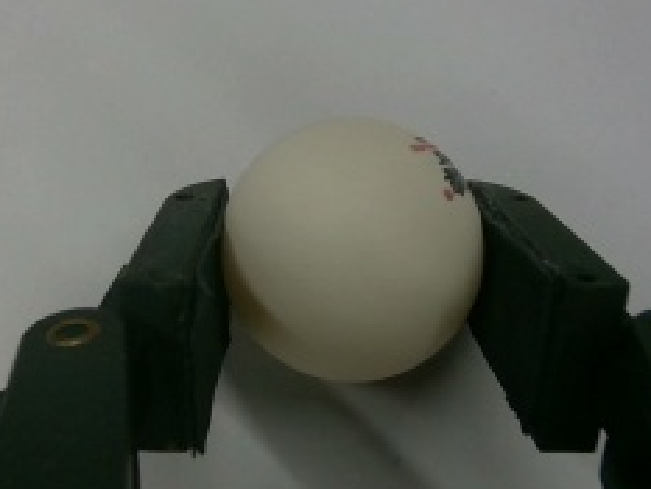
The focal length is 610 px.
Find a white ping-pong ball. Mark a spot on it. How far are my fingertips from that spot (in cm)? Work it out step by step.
Where the fingertips would meet: at (343, 227), depth ≈ 11.2 cm
White ping-pong ball: at (350, 233), depth ≈ 6.9 cm
Ahead = object depth - fingertip depth = 6.9 - 11.2 = -4.3 cm
Right of the fingertips ≈ -0.3 cm
Down from the fingertips ≈ -0.2 cm
Distance = sqrt(ahead^2 + right^2 + down^2) = sqrt((-4.3)^2 + (-0.3)^2 + (-0.2)^2) = 4.3 cm
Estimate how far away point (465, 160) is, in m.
0.122
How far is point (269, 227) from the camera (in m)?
0.073
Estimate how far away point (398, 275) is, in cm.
6.9
